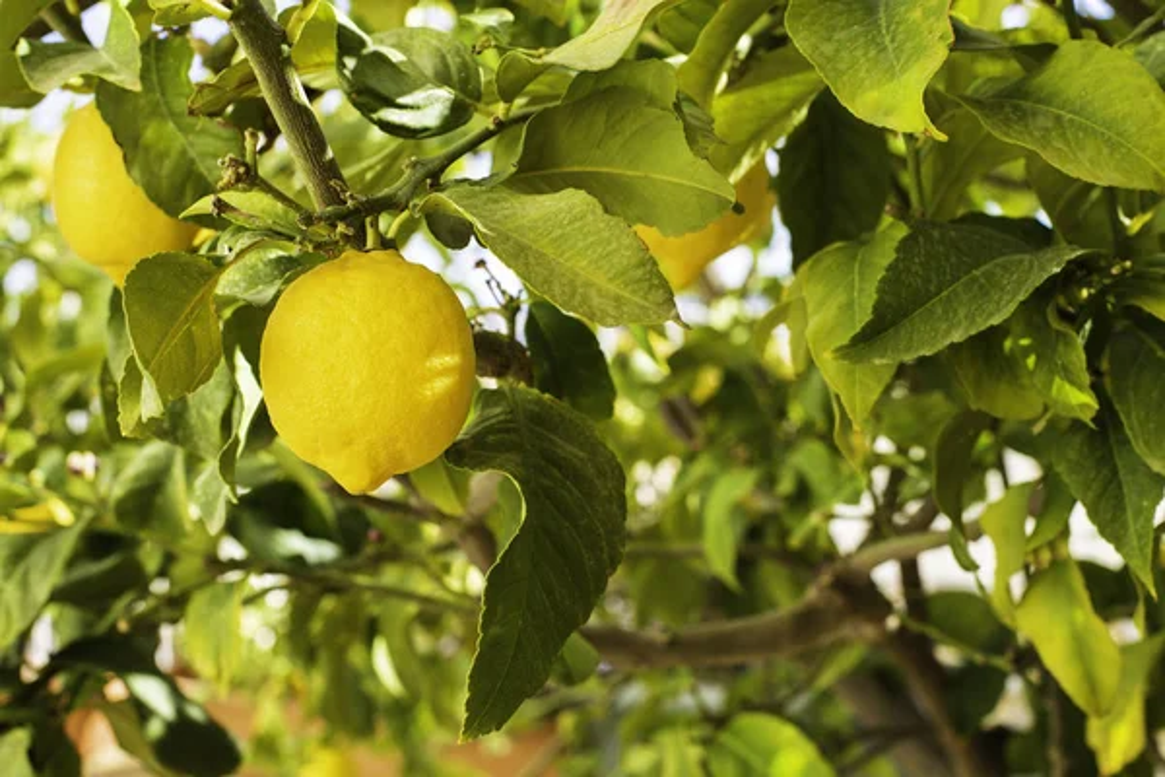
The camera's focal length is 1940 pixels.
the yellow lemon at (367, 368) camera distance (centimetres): 60.9
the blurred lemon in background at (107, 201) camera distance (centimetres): 73.0
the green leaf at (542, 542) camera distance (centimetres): 62.1
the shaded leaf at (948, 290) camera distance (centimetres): 65.2
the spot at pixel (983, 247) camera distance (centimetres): 67.1
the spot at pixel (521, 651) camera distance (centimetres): 59.3
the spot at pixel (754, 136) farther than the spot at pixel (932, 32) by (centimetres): 15.1
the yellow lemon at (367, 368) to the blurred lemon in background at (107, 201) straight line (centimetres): 17.6
